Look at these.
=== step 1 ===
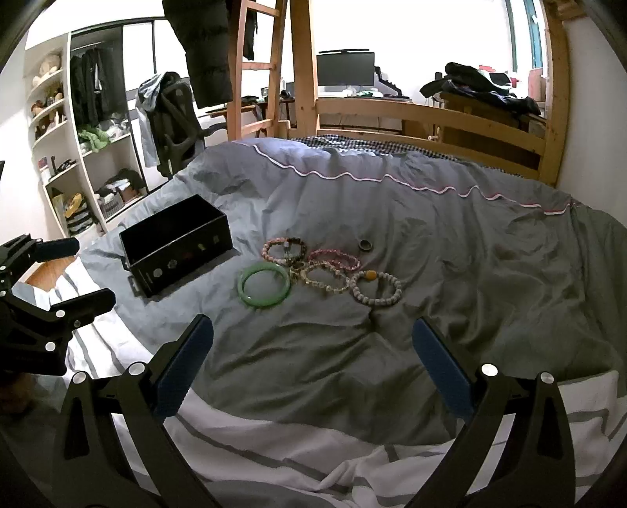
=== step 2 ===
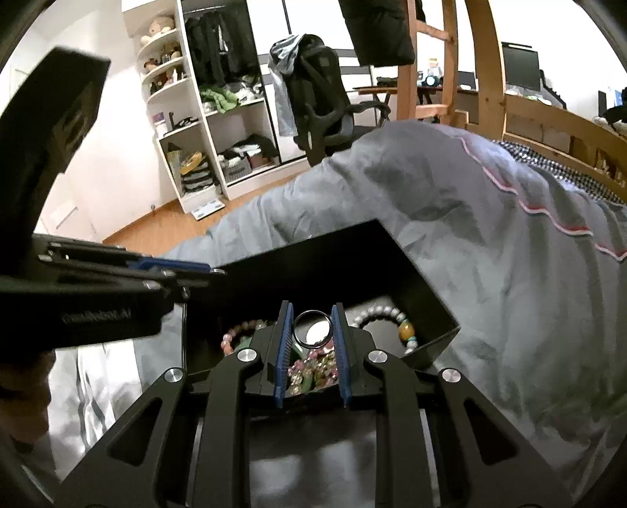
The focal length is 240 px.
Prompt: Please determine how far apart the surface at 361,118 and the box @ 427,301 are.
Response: 2.350 m.

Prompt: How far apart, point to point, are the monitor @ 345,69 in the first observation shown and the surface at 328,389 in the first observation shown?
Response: 2.169 m.

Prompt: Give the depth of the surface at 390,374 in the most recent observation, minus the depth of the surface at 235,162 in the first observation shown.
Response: -0.443 m.

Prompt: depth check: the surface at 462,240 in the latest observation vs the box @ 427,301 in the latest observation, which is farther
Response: The surface at 462,240 in the latest observation.

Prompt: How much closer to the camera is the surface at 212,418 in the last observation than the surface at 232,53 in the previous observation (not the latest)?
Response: 0.536 m.

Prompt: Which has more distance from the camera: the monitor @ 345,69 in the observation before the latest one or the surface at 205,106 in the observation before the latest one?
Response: The monitor @ 345,69 in the observation before the latest one.

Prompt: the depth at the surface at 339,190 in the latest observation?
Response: 0.251 m.

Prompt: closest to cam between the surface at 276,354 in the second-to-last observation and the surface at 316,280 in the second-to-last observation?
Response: The surface at 276,354 in the second-to-last observation.

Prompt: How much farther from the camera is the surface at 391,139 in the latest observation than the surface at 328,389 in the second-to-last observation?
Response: 0.062 m.

